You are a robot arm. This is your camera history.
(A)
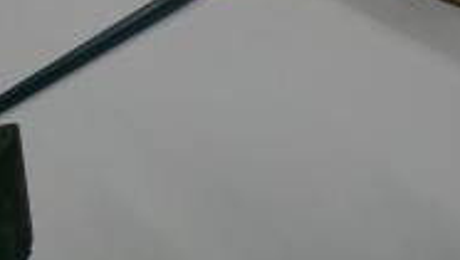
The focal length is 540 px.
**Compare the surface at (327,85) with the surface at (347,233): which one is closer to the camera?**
the surface at (347,233)

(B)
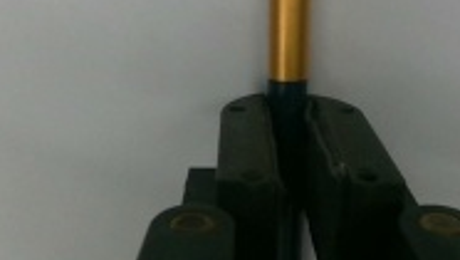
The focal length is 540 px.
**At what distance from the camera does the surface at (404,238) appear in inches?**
2.5 in

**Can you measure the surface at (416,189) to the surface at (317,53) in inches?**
1.3 in

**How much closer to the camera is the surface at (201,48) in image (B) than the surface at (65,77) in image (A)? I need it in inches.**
4.5 in

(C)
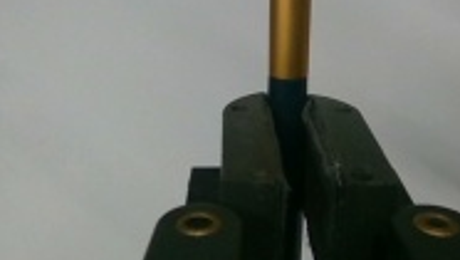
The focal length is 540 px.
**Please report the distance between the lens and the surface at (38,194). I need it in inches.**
9.5 in

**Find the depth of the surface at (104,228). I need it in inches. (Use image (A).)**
6.7 in

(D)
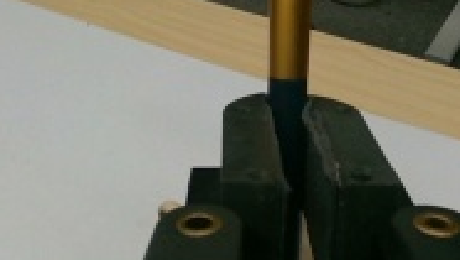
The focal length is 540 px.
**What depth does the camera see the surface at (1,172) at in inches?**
13.7 in

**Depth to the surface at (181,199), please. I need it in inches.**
12.6 in

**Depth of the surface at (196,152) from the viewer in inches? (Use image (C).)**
9.3 in

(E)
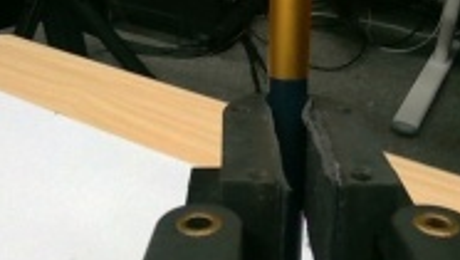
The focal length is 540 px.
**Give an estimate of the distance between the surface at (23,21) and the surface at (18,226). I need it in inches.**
49.6 in

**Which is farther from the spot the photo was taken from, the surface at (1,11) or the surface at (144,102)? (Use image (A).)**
the surface at (1,11)

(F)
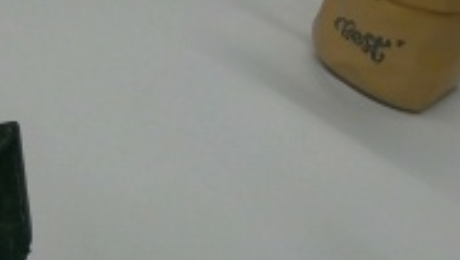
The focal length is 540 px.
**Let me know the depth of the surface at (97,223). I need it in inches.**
8.1 in

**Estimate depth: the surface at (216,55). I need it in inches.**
11.6 in

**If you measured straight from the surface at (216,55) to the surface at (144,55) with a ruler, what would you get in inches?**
1.5 in

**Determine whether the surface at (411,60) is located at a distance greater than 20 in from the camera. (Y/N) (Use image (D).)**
N

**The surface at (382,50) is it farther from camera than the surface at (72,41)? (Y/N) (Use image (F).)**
N

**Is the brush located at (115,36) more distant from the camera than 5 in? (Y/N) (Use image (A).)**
Y

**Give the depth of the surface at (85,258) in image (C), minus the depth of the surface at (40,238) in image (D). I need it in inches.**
-3.3 in

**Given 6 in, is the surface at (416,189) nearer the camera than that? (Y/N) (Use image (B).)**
Y

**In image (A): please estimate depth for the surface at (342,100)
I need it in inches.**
7.9 in

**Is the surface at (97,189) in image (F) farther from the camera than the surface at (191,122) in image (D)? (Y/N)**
N

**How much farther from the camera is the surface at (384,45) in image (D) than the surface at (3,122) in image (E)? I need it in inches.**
40.1 in

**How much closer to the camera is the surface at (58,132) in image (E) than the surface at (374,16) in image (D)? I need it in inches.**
44.5 in

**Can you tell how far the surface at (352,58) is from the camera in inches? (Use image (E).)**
67.2 in

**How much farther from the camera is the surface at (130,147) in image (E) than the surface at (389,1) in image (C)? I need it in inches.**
7.0 in

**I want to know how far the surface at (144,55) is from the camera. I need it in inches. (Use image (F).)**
11.5 in

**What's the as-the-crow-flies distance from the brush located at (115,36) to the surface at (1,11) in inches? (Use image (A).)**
2.4 in

